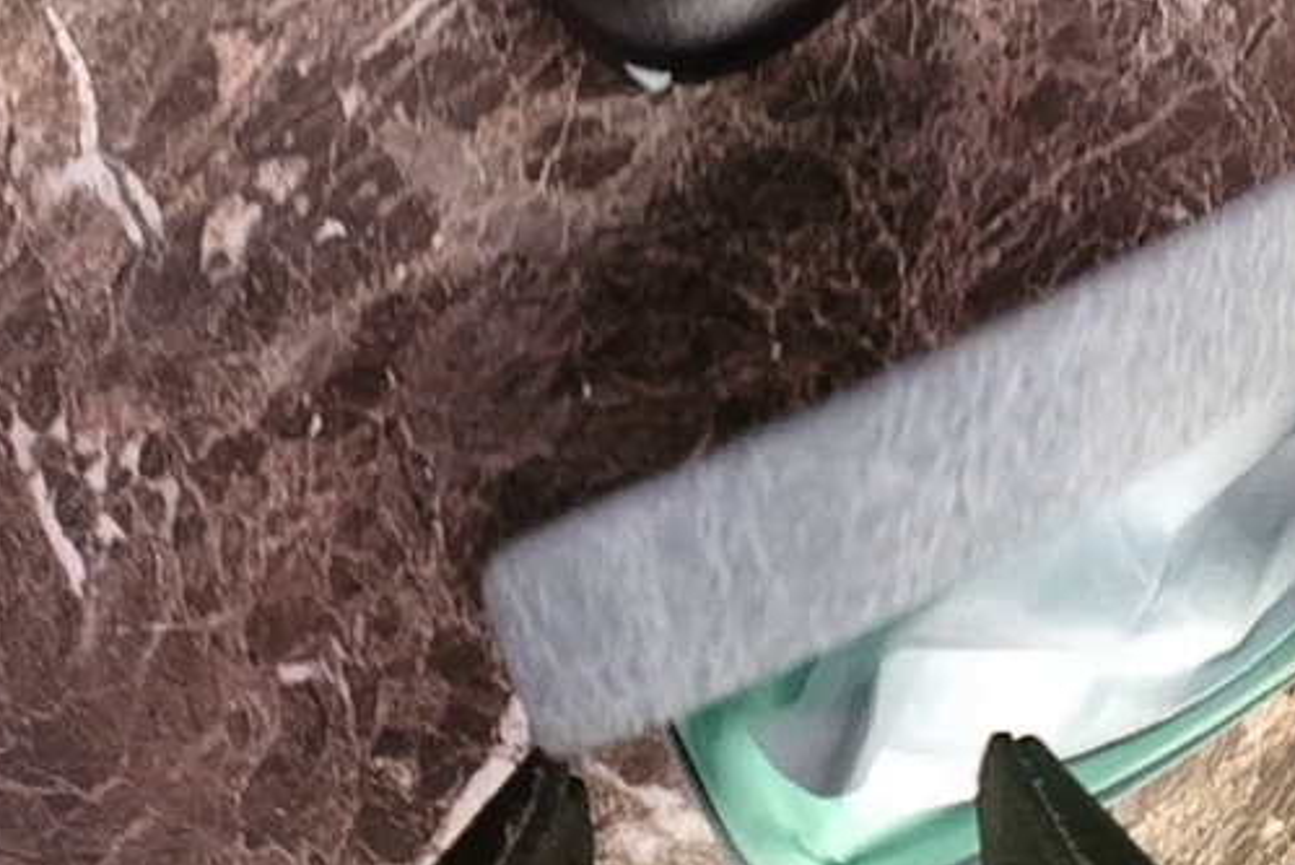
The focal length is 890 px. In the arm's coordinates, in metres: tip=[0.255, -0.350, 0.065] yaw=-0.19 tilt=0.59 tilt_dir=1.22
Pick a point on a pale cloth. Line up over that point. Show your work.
Pale cloth: at (1127, 596)
Spot straight below the gripper: (761, 707)
Gap right in the picture ≈ 0.061 m
Gap up in the picture ≈ 0.014 m
Picture right, in the arm's axes = (cos(yaw), sin(yaw)) = (cos(-0.19), sin(-0.19)) = (0.982, -0.189)
Picture up, in the arm's axes = (-sin(yaw), cos(yaw)) = (0.189, 0.982)
Move = gap right × picture right + gap up × picture up = 0.061 × (0.982, -0.189) + 0.014 × (0.189, 0.982) = (0.063, 0.002) m
Target = tip + move = (0.255, -0.350) + (0.063, 0.002) = (0.318, -0.348) m
Distance to move = √(0.063² + 0.002²) = 0.063 m
Already lined up (within 0.02 m)? 0.063 ≥ 0.02, so no
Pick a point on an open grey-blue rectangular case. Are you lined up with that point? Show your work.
Open grey-blue rectangular case: at (997, 466)
Spot straight below the gripper: (761, 707)
Gap right in the picture ≈ 0.013 m
Gap up in the picture ≈ 0.037 m
Picture right, in the arm's axes = (cos(yaw), sin(yaw)) = (cos(-0.19), sin(-0.19)) = (0.982, -0.189)
Picture up, in the arm's axes = (-sin(yaw), cos(yaw)) = (0.189, 0.982)
Move = gap right × picture right + gap up × picture up = 0.013 × (0.982, -0.189) + 0.037 × (0.189, 0.982) = (0.020, 0.034) m
Target = tip + move = (0.255, -0.350) + (0.020, 0.034) = (0.275, -0.316) m
Distance to move = √(0.020² + 0.034²) = 0.039 m
Lined up (within 0.02 m)? 0.039 ≥ 0.02, so no
